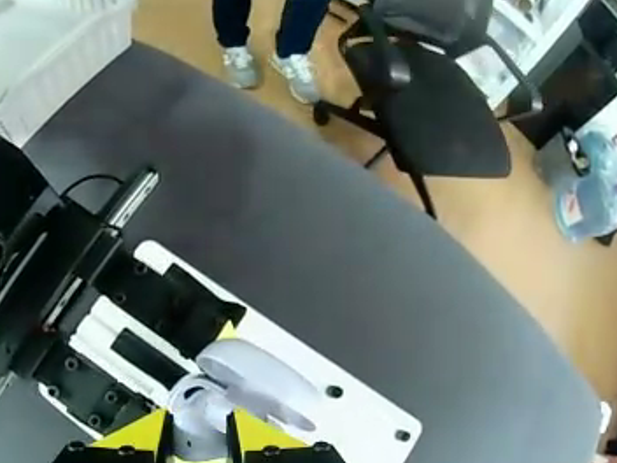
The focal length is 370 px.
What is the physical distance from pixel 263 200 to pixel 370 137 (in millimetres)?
1164

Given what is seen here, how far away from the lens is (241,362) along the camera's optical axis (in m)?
0.11

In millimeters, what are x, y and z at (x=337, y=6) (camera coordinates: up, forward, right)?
(1163, 1676, 222)

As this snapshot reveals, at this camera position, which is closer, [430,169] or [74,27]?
[74,27]

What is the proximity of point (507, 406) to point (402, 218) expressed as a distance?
0.786 feet

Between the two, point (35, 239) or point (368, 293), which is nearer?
point (35, 239)

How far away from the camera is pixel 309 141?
377mm

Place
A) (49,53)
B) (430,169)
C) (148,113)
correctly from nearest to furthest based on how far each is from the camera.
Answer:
(49,53) < (148,113) < (430,169)

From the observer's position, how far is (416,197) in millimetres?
1361

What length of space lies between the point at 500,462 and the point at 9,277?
461mm

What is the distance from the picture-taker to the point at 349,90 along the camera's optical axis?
1.48 metres

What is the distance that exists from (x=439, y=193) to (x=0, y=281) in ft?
4.75

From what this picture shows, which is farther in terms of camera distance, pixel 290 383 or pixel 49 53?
pixel 49 53

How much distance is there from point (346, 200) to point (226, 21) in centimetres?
115.2

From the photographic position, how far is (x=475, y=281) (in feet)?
1.24

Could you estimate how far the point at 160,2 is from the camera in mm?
1446

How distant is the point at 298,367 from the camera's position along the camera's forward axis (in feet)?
0.93

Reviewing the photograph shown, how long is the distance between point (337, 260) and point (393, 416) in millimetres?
148

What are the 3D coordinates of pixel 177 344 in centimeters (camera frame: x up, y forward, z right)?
(-4.2, 12.8, -4.8)

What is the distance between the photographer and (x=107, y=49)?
0.33 m

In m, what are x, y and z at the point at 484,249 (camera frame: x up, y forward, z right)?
(-0.050, 1.381, 0.718)

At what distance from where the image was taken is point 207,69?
1340 mm

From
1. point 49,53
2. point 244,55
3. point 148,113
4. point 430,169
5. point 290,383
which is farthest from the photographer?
point 244,55
